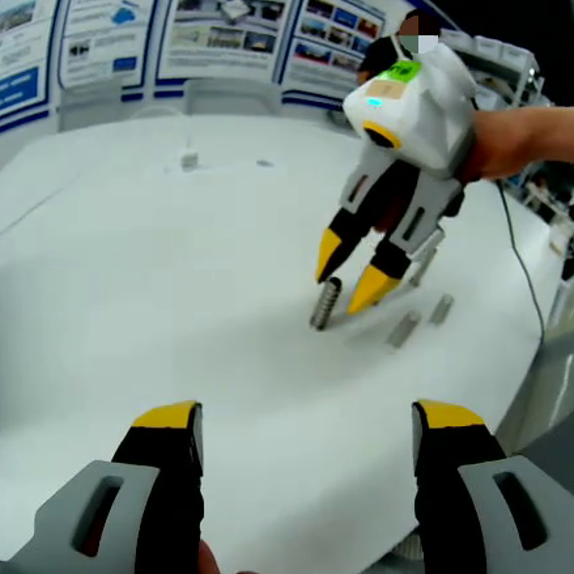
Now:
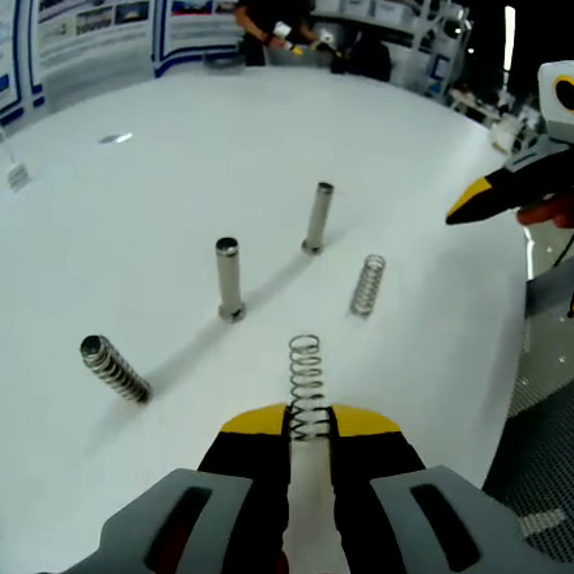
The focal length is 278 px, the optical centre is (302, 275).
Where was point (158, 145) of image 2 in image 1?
[309, 185]
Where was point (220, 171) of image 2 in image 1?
hidden
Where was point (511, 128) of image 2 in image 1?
[568, 231]
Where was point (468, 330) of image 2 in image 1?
[493, 353]
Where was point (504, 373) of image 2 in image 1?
[511, 383]
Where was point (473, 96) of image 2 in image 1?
[548, 191]
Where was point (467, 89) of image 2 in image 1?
[543, 184]
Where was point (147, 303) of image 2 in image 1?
hidden
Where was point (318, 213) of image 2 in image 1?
[425, 263]
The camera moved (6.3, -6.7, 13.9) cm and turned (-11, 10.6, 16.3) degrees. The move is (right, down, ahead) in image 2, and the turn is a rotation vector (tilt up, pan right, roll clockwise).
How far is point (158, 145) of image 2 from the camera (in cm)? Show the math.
In image 1: (309, 185)
Lens distortion: too large to triangulate
Depth ≈ 32.0 cm
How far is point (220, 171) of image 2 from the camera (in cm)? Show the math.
In image 1: hidden, so can't triangulate
Depth ≈ 28.5 cm
